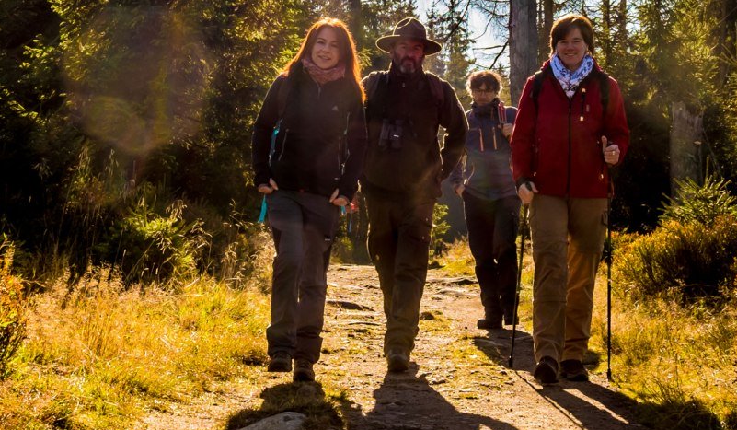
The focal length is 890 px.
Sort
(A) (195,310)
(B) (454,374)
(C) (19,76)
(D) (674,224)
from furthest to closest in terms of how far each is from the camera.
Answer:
(C) (19,76)
(D) (674,224)
(A) (195,310)
(B) (454,374)

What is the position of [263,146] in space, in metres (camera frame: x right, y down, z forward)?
(-0.71, -0.47, 6.06)

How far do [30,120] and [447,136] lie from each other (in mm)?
6128

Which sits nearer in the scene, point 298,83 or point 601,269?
point 298,83

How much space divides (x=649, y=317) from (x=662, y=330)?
0.80 meters

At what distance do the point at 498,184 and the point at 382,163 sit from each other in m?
2.28

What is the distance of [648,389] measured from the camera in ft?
19.8

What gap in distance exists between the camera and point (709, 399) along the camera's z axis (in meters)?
5.34

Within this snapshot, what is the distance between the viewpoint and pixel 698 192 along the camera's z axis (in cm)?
1013

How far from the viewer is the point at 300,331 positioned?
610 centimetres

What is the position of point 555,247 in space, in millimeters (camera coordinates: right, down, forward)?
(1335, 224, 6318)

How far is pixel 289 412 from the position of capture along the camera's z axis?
5151 mm

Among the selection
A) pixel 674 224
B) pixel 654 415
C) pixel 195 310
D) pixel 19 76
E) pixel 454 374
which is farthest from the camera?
pixel 19 76

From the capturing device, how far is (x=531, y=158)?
639 cm

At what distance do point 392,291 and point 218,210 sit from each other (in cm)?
767

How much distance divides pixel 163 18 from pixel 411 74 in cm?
756

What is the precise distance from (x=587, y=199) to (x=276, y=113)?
2.29 metres

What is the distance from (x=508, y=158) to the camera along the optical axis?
866 cm

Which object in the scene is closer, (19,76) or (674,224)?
(674,224)

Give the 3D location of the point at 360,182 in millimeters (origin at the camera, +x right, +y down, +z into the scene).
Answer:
(-56, -238, 6404)

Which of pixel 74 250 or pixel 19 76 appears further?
pixel 19 76

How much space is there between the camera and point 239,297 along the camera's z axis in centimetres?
884

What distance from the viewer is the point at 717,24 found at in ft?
65.4
